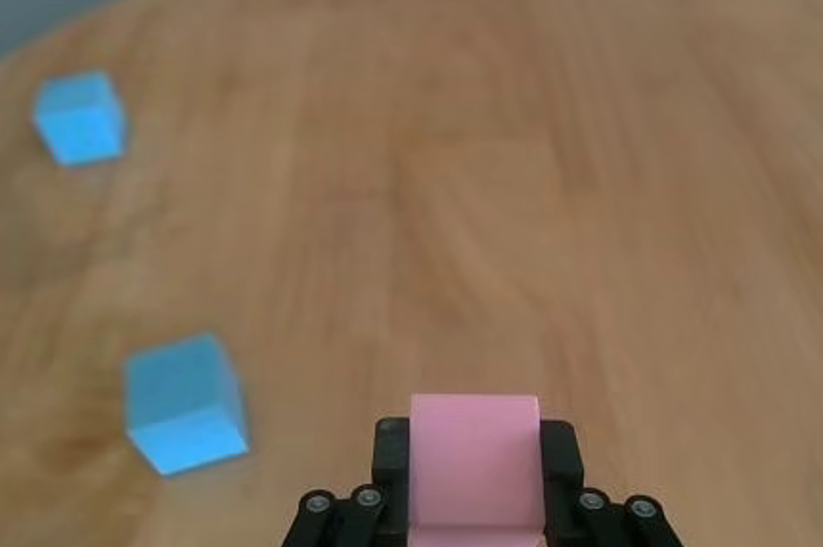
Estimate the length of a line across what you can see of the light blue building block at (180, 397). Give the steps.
Physical size ≈ 4.2 cm
Edges: (166, 344), (200, 465)
Size in the image = √((200 − 166)² + (465 − 344)²) = 126 px
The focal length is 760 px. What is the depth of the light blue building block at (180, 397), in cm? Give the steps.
Distance from the camera = focal length × physical size ÷ size in the image = 760 × 4.2 ÷ 126 = 25.3 cm
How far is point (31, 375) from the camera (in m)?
0.287
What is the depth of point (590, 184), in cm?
32.8
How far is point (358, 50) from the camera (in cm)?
41.9
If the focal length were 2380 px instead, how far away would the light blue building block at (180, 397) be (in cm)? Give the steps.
Distance from the camera = focal length × physical size ÷ size in the image = 2380 × 4.2 ÷ 126 = 79.3 cm
